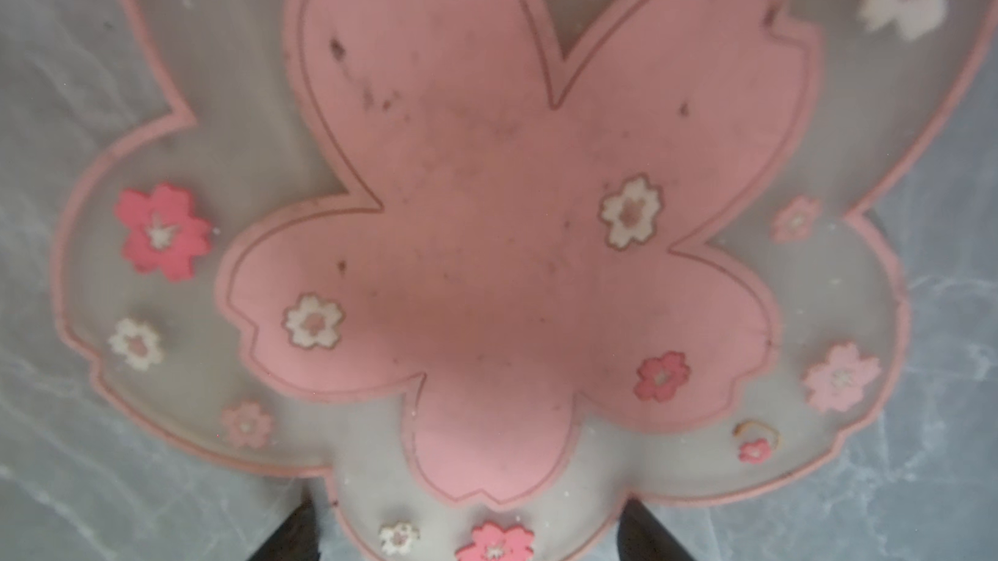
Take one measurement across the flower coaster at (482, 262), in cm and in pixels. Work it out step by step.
True size ≈ 14.8 cm
Edges: (53, 262), (897, 262)
Size in the image = 897 - 53 = 844 px
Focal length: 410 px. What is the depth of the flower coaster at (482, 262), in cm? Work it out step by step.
Depth = focal length × true size / size in the image = 410 × 14.8 / 844 = 7.2 cm
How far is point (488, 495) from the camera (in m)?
0.094
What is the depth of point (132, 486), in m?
0.090
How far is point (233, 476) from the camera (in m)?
0.090
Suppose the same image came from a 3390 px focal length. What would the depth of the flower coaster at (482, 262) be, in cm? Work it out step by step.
Depth = focal length × true size / size in the image = 3390 × 14.8 / 844 = 59.4 cm
